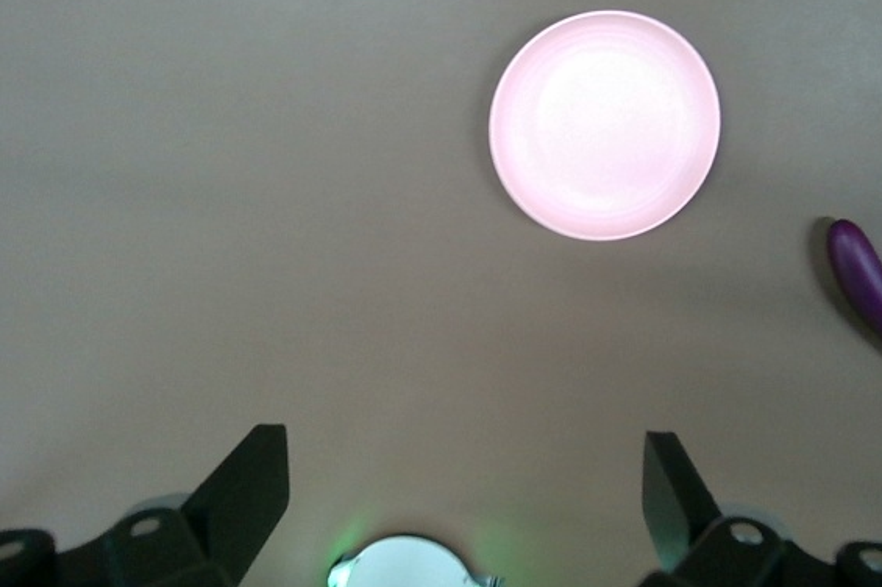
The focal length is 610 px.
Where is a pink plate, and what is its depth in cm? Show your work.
Location: (604, 120)
Edges: (490, 125), (718, 125)
Size in the image = 718 − 490 = 228 px
True size ≈ 19.8 cm
Distance from the camera = focal length × true size ÷ size in the image = 610 × 19.8 ÷ 228 = 53.0 cm
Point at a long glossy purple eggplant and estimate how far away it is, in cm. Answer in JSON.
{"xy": [868, 288], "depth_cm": 54.1}
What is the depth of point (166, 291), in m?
0.63
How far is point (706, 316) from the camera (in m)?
0.60
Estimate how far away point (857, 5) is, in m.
0.51
